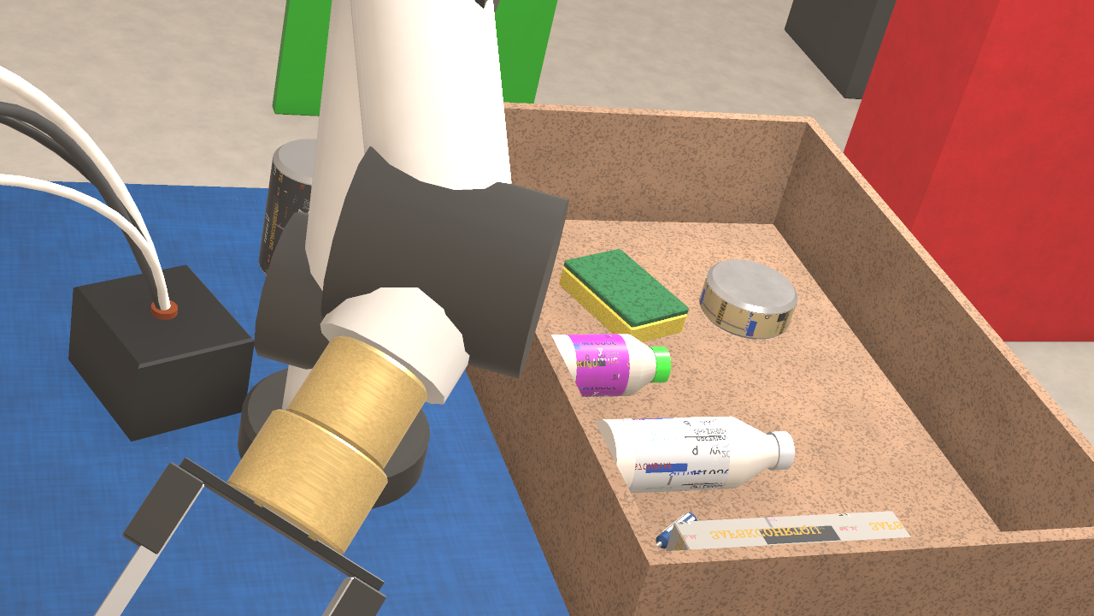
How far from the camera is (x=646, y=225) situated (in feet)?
5.315

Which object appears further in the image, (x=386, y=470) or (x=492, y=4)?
(x=386, y=470)

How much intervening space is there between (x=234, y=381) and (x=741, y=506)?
15.65 inches

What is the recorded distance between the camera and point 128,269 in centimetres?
138.0

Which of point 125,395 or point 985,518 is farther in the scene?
point 985,518

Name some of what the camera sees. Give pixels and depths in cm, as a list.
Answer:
- sponge (623,295): 145.2 cm

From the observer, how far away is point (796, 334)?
1.510 metres

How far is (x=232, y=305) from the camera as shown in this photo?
1.368 m

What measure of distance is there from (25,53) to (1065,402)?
232.8cm

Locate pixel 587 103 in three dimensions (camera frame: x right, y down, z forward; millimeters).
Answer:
(98, -493, 4024)

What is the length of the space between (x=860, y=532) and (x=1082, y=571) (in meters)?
0.164

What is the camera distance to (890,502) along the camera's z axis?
132.9 cm

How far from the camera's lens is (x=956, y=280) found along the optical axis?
3347 millimetres

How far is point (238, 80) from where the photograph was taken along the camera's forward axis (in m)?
3.743

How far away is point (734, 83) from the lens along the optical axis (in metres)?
4.309

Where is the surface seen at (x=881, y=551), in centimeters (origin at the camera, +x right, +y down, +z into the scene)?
(21.8, 15.9, 108.5)

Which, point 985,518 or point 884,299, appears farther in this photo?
point 884,299

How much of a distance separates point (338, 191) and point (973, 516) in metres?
0.603
